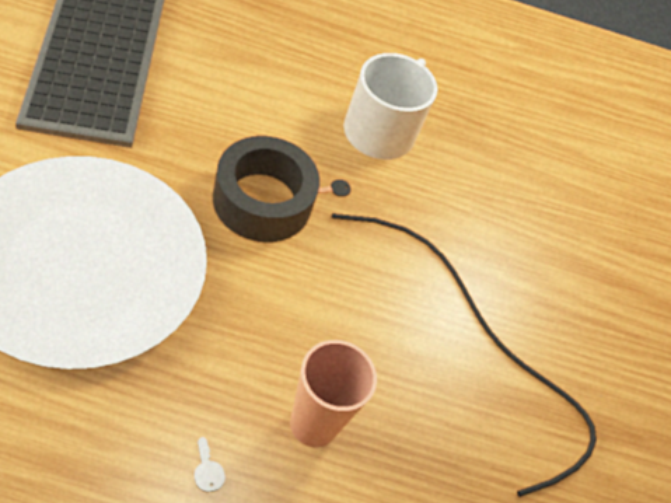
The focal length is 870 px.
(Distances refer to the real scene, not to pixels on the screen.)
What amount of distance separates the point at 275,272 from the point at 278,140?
15.4 cm

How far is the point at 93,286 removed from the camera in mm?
869

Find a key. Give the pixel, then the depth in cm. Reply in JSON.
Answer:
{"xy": [208, 471], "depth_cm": 79.1}

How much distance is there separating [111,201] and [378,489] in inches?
16.21

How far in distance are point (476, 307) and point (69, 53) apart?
1.846 feet

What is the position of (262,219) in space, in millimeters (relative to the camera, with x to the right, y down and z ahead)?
(-77, -34, 915)

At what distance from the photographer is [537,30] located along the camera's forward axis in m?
1.268

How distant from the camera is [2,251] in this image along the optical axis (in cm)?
86.6

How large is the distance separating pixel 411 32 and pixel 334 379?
23.00 inches

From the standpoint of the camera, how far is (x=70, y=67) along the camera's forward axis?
100.8 cm

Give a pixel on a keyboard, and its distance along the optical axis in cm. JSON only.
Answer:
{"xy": [98, 42], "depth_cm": 104.5}

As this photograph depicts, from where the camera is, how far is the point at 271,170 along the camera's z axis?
0.995 metres

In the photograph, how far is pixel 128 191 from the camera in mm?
933

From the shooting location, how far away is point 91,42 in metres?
1.039

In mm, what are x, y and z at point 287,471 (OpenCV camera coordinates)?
(-45, 206, 812)

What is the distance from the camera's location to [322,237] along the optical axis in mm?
973

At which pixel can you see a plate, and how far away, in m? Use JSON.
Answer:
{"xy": [74, 262], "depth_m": 0.880}
